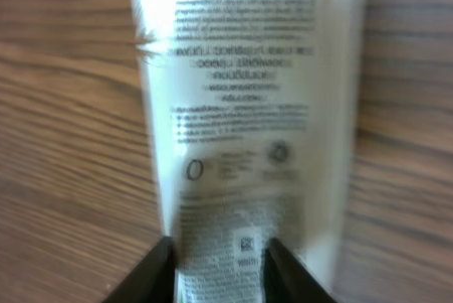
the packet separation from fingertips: 66 mm
